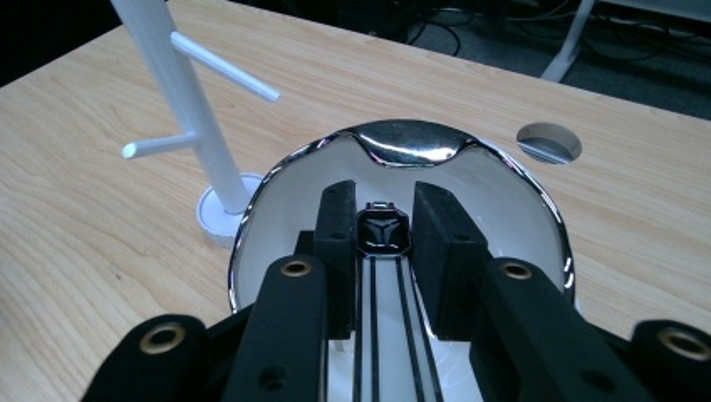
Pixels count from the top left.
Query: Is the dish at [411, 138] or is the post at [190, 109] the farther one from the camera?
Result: The post
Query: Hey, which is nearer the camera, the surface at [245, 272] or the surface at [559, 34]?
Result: The surface at [245, 272]
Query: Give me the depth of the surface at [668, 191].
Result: About 25.8 centimetres
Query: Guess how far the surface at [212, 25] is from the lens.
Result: About 46.6 centimetres
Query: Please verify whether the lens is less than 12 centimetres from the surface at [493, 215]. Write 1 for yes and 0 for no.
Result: 0
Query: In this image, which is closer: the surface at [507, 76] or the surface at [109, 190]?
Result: The surface at [109, 190]
